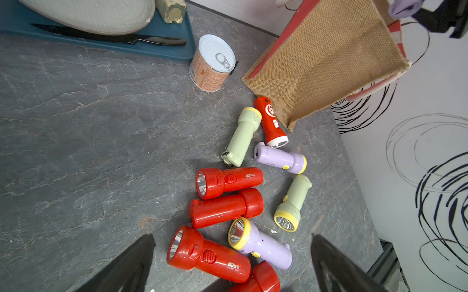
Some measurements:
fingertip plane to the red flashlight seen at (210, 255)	7.2 centimetres
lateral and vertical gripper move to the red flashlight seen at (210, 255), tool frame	left by 2.9 centimetres; down by 13.1 centimetres
